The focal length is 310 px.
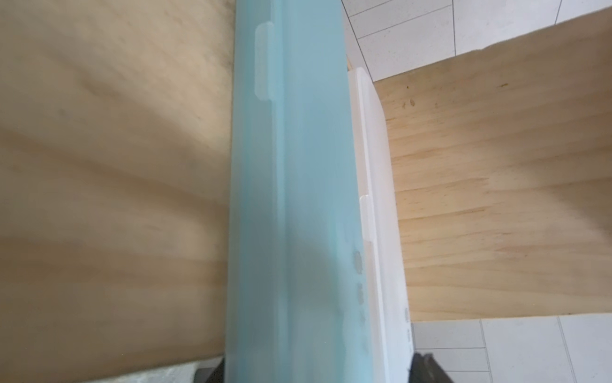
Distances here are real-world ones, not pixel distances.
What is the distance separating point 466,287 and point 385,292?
6.7 centimetres

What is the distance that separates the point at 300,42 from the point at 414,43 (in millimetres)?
400

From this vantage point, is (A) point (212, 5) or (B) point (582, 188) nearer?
(A) point (212, 5)

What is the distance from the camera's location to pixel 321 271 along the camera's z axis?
10.1cm

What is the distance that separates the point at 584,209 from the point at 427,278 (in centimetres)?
10.5

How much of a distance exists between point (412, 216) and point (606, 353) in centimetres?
54.9

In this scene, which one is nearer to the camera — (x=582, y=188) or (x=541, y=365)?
(x=582, y=188)

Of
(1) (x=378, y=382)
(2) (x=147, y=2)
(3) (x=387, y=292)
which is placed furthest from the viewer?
(3) (x=387, y=292)

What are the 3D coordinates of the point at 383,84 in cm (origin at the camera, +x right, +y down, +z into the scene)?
(6.9, -8.9, 27.4)

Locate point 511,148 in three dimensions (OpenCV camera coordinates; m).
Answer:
(0.146, -0.028, 0.211)

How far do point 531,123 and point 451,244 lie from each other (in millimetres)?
97

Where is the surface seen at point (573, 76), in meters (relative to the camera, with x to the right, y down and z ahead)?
(0.185, -0.075, 0.203)

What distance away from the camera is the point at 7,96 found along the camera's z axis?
0.055 meters

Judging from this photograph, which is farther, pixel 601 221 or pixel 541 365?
pixel 541 365

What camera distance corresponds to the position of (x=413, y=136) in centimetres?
24.9

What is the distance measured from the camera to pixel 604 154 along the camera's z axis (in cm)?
18.4

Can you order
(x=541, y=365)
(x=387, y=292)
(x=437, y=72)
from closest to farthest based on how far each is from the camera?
(x=387, y=292) < (x=437, y=72) < (x=541, y=365)

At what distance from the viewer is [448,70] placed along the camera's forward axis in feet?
0.816

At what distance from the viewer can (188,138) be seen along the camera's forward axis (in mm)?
86

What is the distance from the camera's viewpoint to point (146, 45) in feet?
0.251

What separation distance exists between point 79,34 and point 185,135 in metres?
0.028

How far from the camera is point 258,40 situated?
10.1 cm

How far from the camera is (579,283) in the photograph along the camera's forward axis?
176 millimetres
